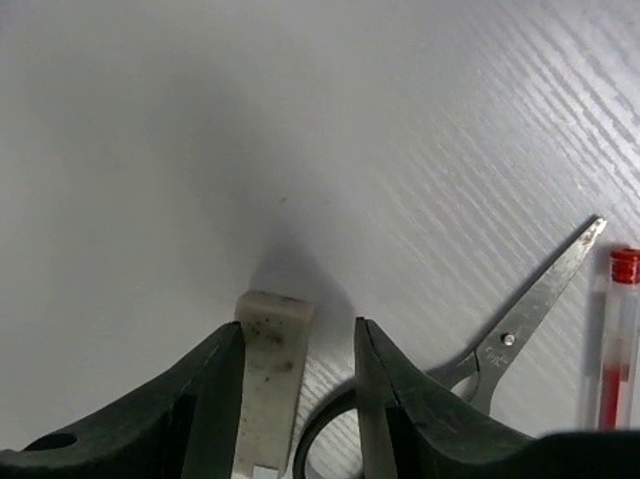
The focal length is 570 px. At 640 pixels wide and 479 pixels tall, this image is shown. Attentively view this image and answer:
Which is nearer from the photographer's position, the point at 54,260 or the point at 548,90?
the point at 548,90

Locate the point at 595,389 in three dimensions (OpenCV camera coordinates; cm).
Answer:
(7.7, 4.2, 15.6)

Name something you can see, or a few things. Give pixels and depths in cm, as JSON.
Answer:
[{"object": "red-and-white pen", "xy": [619, 335], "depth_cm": 14.8}, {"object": "small tan eraser", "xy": [271, 381], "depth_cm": 15.3}]

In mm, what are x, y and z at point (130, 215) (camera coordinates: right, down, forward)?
(-53, -7, 158)

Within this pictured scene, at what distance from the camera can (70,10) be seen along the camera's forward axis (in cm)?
14.7

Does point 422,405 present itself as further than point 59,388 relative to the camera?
No

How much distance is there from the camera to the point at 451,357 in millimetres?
158

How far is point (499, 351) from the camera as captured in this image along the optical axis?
0.156m

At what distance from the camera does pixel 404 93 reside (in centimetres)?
14.3

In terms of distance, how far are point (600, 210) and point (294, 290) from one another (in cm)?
8.4

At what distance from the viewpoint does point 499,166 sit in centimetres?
14.5

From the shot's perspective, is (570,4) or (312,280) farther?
(312,280)

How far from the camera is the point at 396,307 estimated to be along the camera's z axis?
0.157 meters

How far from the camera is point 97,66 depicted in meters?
0.149

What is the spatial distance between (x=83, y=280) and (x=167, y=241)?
29 mm

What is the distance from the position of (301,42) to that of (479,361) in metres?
0.098

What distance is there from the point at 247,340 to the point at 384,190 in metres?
0.054

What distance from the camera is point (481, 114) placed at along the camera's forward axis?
143 mm
